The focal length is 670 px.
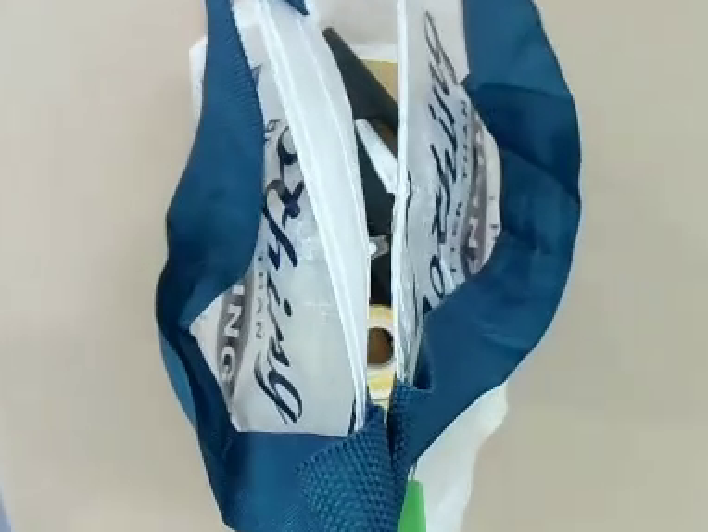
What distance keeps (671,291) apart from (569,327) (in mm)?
89

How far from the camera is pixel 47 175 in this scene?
46.2cm

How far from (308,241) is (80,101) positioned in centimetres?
40.9

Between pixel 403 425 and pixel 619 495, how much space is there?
1.529ft

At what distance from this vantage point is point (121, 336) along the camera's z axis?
1.565 feet

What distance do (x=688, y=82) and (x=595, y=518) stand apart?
1.181 feet

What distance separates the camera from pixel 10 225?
0.46 meters

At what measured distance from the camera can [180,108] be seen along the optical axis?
1.512ft

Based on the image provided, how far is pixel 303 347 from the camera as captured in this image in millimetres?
121

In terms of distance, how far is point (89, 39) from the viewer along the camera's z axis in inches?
17.84

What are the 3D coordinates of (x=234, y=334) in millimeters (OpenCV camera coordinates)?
(-23, 13, 128)

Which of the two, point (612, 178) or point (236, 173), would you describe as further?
point (612, 178)

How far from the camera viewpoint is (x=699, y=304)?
48.5 cm

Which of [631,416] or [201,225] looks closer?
[201,225]

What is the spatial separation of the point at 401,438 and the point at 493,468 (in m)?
0.41

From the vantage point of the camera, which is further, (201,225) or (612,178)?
(612,178)

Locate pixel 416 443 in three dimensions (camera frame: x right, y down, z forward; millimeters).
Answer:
(11, 32, 119)

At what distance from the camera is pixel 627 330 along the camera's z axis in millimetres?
486

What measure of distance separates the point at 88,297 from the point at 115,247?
0.143 ft

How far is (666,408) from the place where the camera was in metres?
0.49

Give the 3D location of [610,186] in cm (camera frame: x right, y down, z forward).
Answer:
(19.0, -6.2, 47.4)
